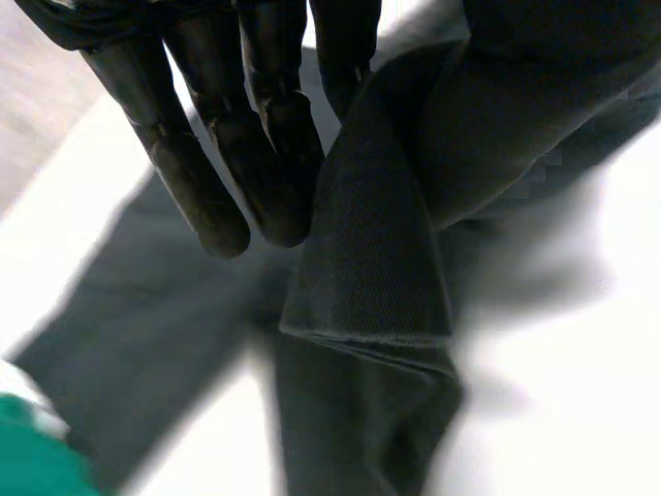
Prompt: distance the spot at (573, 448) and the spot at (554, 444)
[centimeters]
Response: My estimate is 1.2 cm.

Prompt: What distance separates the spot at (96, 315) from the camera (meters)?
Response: 0.373 m from the camera.

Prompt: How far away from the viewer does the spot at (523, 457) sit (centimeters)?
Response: Depth: 27.0 cm.

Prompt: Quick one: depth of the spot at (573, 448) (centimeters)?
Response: Somewhere near 26.5 cm.

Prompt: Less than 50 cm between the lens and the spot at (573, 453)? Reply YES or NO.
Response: YES

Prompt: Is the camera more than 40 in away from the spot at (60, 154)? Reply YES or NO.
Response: NO

